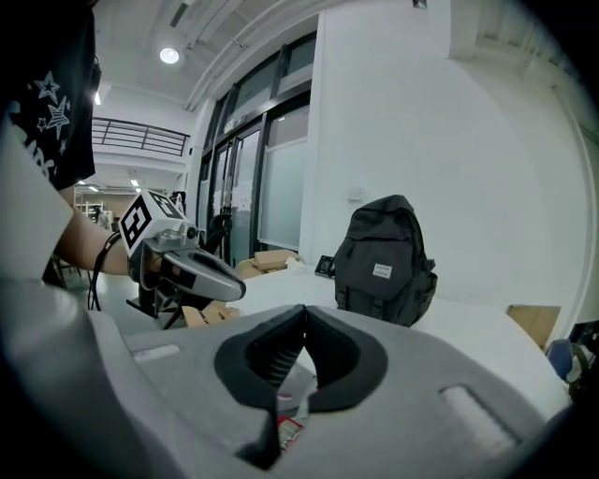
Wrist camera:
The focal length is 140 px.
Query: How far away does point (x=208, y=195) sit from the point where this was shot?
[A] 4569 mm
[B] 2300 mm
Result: B
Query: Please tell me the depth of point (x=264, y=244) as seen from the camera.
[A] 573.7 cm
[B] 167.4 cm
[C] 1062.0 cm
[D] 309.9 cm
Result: B
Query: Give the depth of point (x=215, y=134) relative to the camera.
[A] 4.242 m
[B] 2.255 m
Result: B
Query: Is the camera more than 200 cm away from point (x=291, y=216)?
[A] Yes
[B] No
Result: B
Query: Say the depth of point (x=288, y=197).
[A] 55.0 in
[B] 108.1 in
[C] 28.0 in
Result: A
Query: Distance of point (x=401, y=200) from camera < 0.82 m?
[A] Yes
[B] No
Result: A
